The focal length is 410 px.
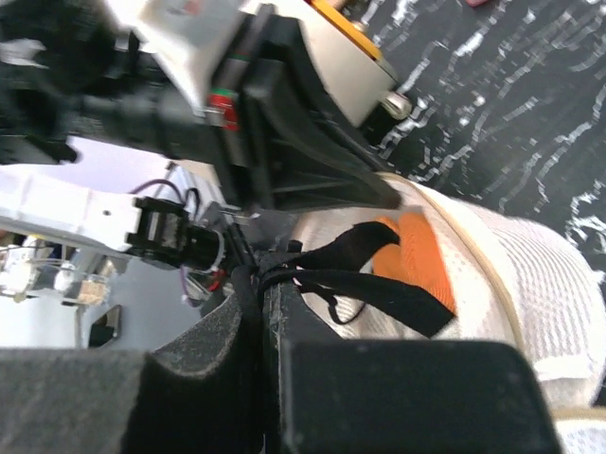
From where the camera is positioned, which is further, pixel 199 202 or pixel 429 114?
pixel 199 202

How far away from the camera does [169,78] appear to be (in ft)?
0.679

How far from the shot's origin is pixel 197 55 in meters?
0.162

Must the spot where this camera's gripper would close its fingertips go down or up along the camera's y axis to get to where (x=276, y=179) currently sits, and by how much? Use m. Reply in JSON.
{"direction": "up", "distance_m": 0.046}

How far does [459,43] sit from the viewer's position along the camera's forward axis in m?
0.418

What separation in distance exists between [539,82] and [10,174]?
52.0cm

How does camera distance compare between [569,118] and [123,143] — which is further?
[569,118]

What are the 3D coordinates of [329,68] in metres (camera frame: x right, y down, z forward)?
(0.020, -0.128, 0.333)

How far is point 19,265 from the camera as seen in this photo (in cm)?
77.7

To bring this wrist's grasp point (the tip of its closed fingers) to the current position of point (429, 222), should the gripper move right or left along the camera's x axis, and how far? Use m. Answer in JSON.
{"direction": "right", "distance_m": 0.081}

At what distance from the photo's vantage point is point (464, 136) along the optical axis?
15.04 inches

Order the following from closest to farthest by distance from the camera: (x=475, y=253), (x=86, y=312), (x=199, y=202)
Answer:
(x=475, y=253) → (x=199, y=202) → (x=86, y=312)

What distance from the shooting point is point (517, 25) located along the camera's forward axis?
378mm

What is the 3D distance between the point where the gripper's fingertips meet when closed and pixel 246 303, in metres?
0.042

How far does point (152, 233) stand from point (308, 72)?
0.359m

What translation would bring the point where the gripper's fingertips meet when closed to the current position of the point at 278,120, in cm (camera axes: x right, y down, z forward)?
(0.3, -6.7, 3.7)

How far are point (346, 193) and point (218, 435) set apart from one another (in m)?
0.191

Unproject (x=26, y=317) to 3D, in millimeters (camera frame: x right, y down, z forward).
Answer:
(-1611, 527, 2305)

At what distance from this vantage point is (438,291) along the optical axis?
20.5 centimetres

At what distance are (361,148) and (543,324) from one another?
0.413 ft

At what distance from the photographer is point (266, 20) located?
193mm

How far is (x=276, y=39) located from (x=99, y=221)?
369 mm

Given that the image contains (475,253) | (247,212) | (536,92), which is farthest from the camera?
(536,92)

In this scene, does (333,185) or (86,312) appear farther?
(86,312)

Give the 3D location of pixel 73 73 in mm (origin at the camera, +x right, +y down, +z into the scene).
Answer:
(-106, -71, 184)

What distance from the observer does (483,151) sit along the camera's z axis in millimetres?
365
